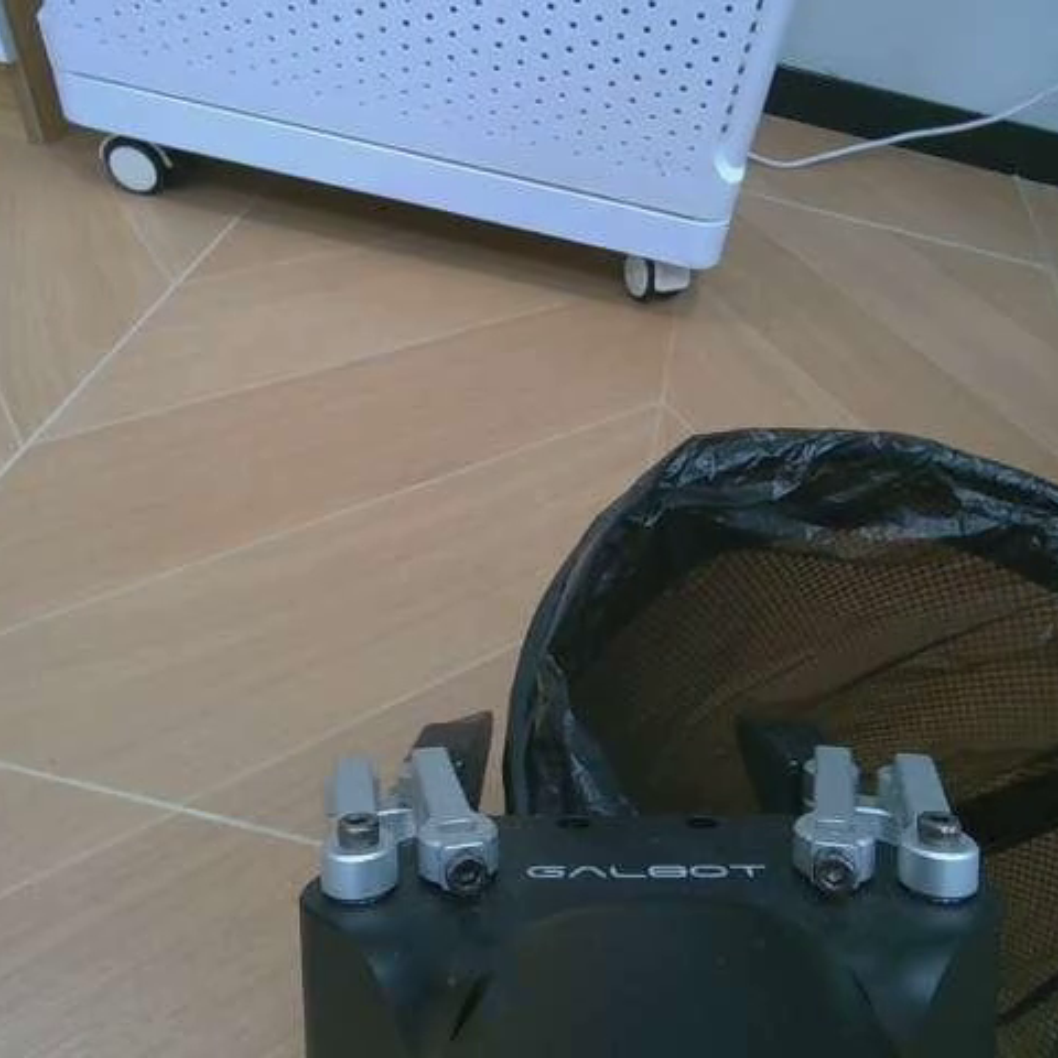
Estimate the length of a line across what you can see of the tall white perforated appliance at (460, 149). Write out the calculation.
Physical size: about 55.1 cm
Edges: (100, 149), (750, 149)
Size in pixels = 750 - 100 = 650 px
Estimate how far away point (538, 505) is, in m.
0.60
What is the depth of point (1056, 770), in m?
0.30
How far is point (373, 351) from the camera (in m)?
0.68
